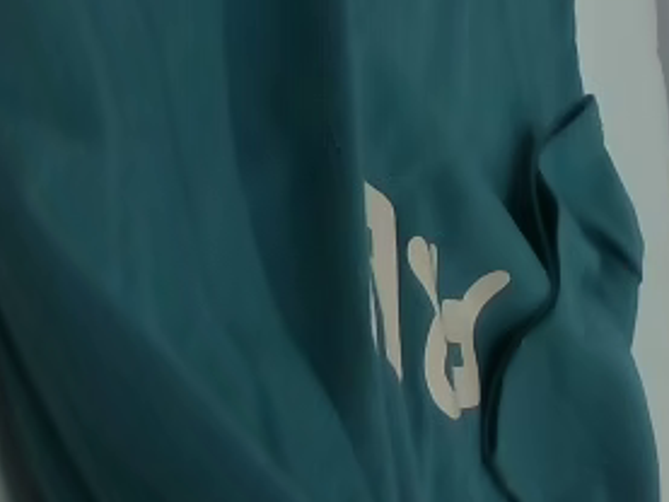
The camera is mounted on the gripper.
Prompt: please estimate depth for point <525, 66>
Round it.
Response: Around 0.57 m.

Prompt: please estimate depth for point <54, 495>
Round it.
Response: Around 0.22 m.

Prompt: please estimate depth for point <204, 351>
Round it.
Response: Around 0.27 m.

Prompt: please estimate depth for point <100, 71>
Round it.
Response: Around 0.23 m.

Prompt: please estimate depth for point <510, 39>
Round it.
Response: Around 0.55 m.

